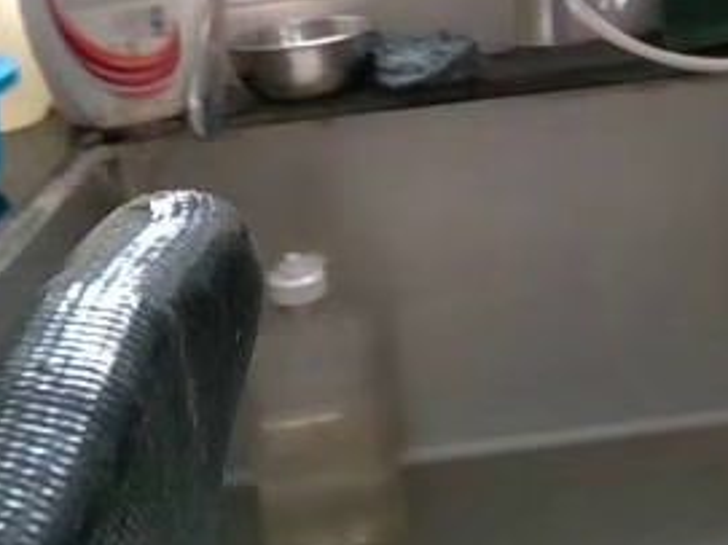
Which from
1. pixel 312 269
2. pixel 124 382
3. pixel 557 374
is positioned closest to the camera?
pixel 124 382

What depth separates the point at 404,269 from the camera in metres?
0.618

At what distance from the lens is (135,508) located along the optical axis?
68mm

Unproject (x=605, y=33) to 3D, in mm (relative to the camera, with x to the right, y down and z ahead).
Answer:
(124, -123, 540)

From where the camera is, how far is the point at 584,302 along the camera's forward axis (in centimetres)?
62.2

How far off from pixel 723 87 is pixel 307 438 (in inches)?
11.46

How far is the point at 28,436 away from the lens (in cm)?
6.3

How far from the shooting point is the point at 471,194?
0.599 m

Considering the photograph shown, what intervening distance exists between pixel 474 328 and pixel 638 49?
188 mm

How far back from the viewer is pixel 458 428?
65.7 centimetres

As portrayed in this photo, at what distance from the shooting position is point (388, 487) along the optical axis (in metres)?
0.599

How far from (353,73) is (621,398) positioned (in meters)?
0.251

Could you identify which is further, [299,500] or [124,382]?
[299,500]

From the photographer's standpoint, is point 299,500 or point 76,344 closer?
point 76,344

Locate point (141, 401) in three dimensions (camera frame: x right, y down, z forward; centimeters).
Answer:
(-1.4, 0.8, 6.9)

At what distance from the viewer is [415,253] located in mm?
614

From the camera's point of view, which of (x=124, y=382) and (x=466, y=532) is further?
(x=466, y=532)

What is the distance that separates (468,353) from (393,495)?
0.093 meters

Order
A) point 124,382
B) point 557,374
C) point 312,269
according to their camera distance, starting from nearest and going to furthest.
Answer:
point 124,382, point 312,269, point 557,374

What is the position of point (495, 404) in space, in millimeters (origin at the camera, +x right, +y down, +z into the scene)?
(79, 77, 650)

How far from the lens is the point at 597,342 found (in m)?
0.632

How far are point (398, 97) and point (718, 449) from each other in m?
0.281

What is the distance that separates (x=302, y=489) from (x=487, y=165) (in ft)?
0.654
